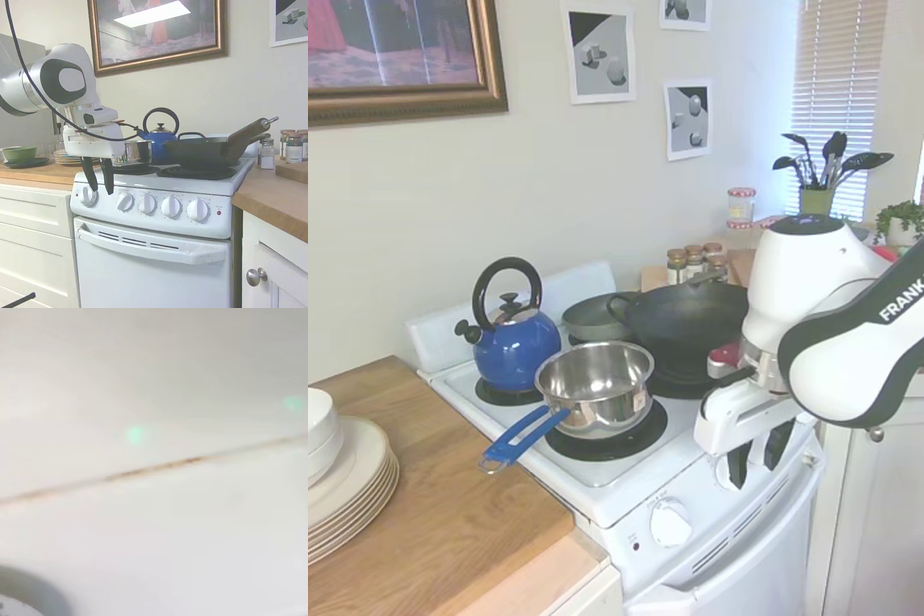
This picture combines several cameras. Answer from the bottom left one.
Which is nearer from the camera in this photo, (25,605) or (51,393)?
(51,393)

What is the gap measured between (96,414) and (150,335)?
0.019 m

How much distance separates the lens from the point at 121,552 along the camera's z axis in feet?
0.607

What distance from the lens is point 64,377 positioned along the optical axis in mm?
146

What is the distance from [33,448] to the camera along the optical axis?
0.505 ft

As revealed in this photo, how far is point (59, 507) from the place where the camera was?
0.553 ft

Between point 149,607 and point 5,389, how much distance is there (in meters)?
0.086

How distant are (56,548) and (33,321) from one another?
0.058 meters

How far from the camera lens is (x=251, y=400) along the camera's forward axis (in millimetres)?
150

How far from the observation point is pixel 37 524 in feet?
0.565

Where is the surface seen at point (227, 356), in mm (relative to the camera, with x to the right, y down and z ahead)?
(14, -20, 144)

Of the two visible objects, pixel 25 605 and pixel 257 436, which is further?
pixel 25 605

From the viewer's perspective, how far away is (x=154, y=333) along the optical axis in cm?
14.3

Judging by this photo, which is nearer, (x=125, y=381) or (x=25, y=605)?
(x=125, y=381)

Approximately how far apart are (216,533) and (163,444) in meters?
0.037

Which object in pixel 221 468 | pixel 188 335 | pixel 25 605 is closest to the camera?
pixel 188 335

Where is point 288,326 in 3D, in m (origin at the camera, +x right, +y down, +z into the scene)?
(0.025, -0.026, 0.142)

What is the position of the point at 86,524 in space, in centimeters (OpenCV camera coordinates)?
(-1.5, 1.4, 17.4)

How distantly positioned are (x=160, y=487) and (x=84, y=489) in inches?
0.64

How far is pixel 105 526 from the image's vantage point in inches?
6.93

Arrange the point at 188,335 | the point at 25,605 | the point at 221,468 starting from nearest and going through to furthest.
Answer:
the point at 188,335, the point at 221,468, the point at 25,605

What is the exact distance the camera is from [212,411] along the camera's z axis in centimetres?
15.1
